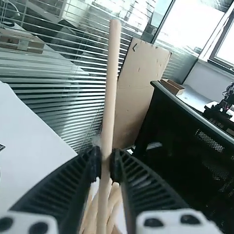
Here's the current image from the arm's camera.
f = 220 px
The image puts the spot at column 187, row 9 at a depth of 1377mm.
The distance from the camera to the spot at column 123, row 49 comes out to 1086mm.
Depth-wise, of the spot at column 231, row 69 and the spot at column 76, row 132, the nearer is the spot at column 76, row 132.
The camera sees the spot at column 210, row 129 at a depth of 467mm.
Ranking the spot at column 9, row 157 and the spot at column 155, row 53 by depth, the farther comes out as the spot at column 155, row 53.
The distance from the spot at column 123, row 49 to the spot at column 155, row 53 is 238mm.
